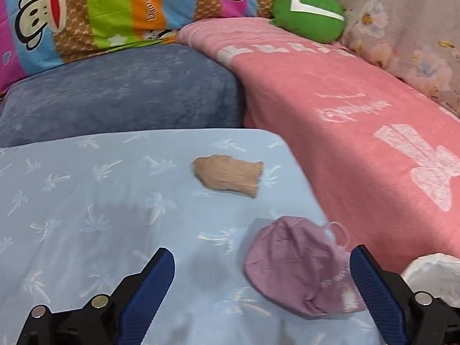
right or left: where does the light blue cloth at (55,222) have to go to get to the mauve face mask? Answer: right
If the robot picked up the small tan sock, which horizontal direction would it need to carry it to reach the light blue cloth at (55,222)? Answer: left
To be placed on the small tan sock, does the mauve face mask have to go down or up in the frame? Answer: up
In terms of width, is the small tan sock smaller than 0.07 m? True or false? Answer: True
